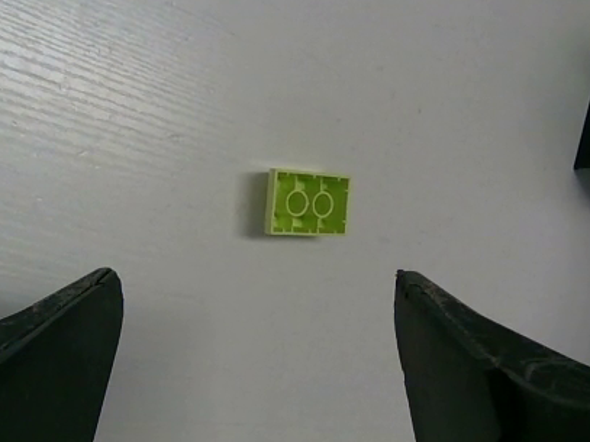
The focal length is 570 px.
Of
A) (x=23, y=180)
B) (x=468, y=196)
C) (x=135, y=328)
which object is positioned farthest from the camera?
(x=468, y=196)

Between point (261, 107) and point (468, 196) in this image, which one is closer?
point (261, 107)

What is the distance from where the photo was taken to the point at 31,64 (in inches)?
8.87

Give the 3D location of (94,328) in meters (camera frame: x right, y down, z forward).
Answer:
(-0.045, 0.024, 0.127)

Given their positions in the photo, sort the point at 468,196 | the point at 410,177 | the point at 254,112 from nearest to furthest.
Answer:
the point at 254,112
the point at 410,177
the point at 468,196

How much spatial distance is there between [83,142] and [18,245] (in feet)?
0.166

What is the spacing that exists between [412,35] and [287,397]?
8.88 inches

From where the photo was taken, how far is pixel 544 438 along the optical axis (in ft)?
0.216

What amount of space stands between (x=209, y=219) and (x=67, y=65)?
9.5cm

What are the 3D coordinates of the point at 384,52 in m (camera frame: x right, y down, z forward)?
(0.053, -0.099, 0.335)

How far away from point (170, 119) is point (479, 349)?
20.3 cm

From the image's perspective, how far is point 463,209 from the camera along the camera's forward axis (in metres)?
0.388

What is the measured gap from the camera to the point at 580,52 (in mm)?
456

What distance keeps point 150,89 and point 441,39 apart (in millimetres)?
198

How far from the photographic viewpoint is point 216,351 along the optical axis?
287 mm

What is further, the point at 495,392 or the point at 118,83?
the point at 118,83

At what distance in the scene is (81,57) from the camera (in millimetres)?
237

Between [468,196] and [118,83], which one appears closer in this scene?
[118,83]

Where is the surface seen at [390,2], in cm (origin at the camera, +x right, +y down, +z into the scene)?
(5.6, -12.8, 33.4)

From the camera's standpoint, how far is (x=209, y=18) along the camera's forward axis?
26.8 centimetres

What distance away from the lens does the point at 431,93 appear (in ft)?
1.181

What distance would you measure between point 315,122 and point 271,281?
0.089 metres

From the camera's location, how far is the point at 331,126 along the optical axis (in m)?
0.317
